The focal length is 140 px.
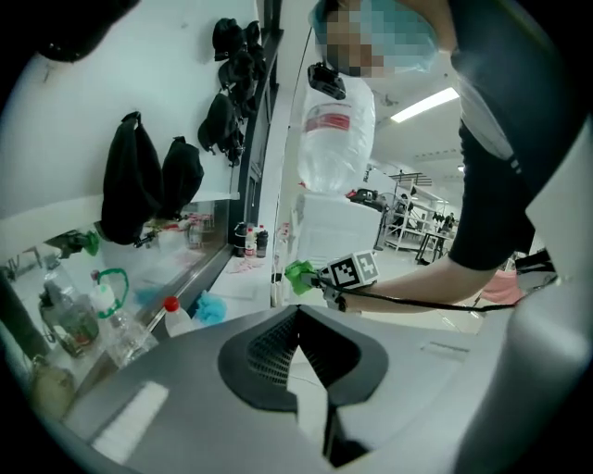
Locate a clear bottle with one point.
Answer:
[334,139]

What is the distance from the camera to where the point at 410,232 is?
3296mm

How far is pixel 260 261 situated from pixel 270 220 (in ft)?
3.592

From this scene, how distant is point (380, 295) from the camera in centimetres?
22.3

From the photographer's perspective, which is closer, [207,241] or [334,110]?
[334,110]

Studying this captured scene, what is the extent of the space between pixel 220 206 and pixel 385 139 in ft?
13.198

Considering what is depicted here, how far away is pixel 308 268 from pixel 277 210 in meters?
1.626

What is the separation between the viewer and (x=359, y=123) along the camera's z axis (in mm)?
344

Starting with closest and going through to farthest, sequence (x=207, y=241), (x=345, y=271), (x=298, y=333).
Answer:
(x=298, y=333)
(x=345, y=271)
(x=207, y=241)

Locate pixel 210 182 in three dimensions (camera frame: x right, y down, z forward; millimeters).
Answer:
(-423, -274, 598)

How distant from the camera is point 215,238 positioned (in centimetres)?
92.6

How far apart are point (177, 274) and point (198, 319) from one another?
27.7 cm

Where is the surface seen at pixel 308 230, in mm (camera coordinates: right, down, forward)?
(32, -24, 396)

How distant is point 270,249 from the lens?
120.9 cm

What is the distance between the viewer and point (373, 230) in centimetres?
43.2

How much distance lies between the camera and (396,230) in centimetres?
334.0

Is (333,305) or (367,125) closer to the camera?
(333,305)

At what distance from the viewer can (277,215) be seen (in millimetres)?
1925

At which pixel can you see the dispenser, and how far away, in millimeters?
(324, 231), 407 millimeters
